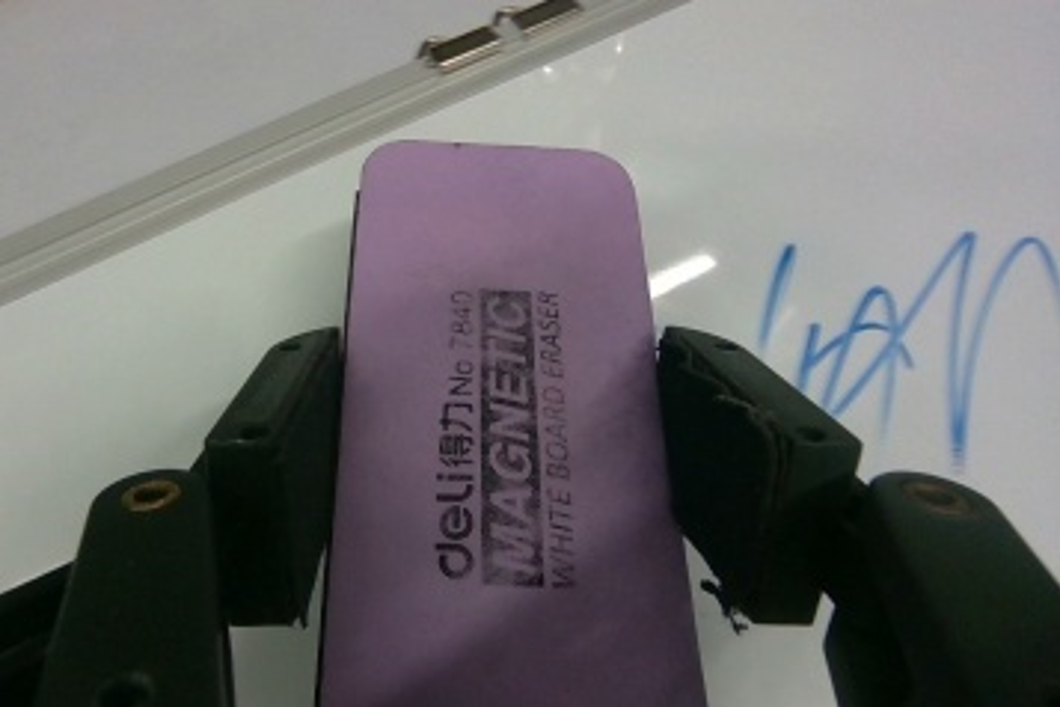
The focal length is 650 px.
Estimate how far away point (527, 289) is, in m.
0.096
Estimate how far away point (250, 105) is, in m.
0.182
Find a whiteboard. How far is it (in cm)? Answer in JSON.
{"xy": [829, 129], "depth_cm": 15.7}
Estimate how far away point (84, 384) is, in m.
0.140
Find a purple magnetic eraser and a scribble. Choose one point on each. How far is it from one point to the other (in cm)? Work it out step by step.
Purple magnetic eraser: at (512, 610), depth ≈ 7.7 cm
Scribble: at (883, 319), depth ≈ 13.5 cm
Difference in the image plane ≈ 9.3 cm
Depth difference = 13.5 - 7.7 = 5.8 cm
Straight-line distance = √(difference in the image plane² + depth difference²) = √(9.3² + 5.8²) = 11.0 cm
